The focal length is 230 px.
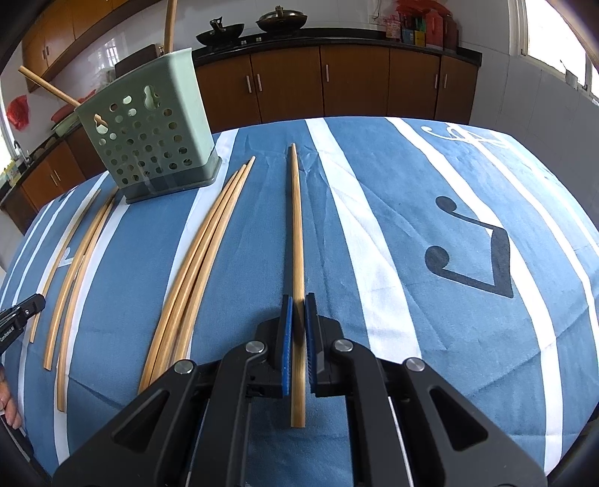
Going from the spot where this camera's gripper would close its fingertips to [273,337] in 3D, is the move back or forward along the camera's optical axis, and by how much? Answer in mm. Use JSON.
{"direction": "back", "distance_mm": 40}

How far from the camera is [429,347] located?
10.7 centimetres

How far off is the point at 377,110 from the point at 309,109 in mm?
439

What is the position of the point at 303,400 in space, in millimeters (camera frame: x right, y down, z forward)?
(2, 78, 96)

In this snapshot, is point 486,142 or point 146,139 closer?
point 146,139

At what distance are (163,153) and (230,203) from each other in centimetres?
9.5

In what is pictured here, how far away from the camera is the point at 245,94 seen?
110.4cm

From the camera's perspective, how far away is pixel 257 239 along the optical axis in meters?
0.172

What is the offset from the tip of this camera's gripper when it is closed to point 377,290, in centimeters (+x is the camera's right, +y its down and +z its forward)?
(4.7, -0.7, 0.6)

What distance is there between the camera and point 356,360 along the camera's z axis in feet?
0.231

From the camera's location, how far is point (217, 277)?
0.153 meters

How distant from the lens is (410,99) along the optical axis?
1165 millimetres

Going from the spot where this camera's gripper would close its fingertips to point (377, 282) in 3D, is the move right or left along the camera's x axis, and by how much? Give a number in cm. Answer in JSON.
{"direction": "right", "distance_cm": 4.9}

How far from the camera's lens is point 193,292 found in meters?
0.141

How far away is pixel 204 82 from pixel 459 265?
1424mm

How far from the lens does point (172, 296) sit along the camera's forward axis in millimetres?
138

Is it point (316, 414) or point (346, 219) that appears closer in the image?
point (316, 414)

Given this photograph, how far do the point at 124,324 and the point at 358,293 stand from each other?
0.558ft

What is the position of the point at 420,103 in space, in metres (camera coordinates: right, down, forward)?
(0.813, -0.934, 1.186)

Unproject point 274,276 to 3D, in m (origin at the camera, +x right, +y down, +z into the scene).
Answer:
(-0.016, 0.021, 0.149)

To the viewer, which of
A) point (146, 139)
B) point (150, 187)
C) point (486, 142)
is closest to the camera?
point (146, 139)

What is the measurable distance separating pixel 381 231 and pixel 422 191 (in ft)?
0.245

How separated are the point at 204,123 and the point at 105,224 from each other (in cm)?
17.4

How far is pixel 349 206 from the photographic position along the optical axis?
0.613 ft

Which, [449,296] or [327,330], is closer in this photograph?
[327,330]

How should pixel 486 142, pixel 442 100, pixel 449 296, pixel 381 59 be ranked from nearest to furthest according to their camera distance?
1. pixel 449 296
2. pixel 486 142
3. pixel 381 59
4. pixel 442 100

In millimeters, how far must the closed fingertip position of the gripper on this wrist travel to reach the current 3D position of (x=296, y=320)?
9
